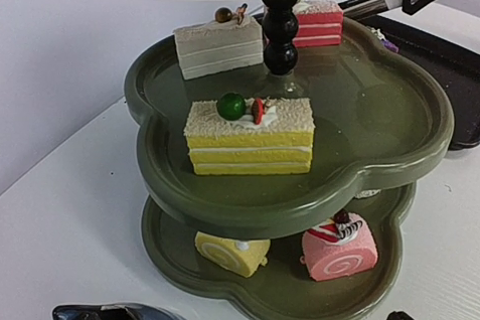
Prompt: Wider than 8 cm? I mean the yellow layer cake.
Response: Nope

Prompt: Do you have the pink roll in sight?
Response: Yep

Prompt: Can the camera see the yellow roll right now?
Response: Yep

